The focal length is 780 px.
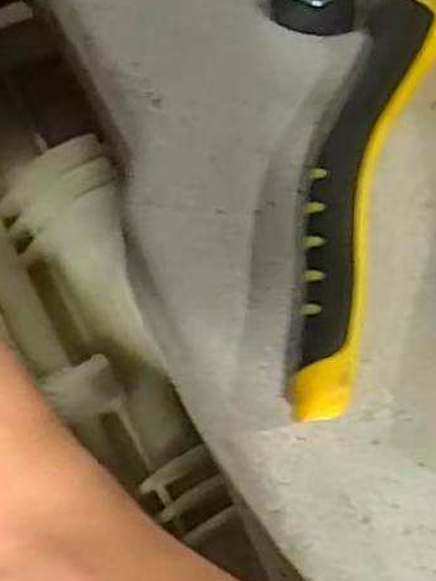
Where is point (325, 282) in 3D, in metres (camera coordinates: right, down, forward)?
(0.025, -0.002, 0.184)

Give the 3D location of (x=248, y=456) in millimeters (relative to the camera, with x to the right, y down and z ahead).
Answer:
(7, 40, 189)

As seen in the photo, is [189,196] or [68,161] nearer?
[189,196]

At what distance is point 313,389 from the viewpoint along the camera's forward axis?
0.572 feet

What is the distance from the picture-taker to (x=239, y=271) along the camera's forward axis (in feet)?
0.673

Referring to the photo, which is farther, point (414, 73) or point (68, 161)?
point (68, 161)

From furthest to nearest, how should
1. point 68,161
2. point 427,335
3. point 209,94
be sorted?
point 68,161, point 209,94, point 427,335

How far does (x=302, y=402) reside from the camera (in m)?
0.176

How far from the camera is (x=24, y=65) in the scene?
12.29 inches

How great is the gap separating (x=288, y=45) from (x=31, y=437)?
137 mm

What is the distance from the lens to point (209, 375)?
7.66 inches

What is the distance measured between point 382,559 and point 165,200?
0.103 m

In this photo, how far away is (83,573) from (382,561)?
0.073 meters

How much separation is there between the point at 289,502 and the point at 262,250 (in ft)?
0.210

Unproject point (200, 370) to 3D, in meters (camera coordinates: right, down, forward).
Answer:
(-0.004, 0.020, 0.196)

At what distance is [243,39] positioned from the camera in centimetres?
22.5

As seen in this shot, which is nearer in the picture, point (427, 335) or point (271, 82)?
point (427, 335)

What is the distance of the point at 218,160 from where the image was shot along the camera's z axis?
214 millimetres

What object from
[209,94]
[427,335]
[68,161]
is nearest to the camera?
[427,335]

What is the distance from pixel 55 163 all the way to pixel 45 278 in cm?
4.1

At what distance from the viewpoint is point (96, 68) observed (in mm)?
229

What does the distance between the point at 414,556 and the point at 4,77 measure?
23.6cm

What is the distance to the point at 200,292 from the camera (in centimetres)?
20.3
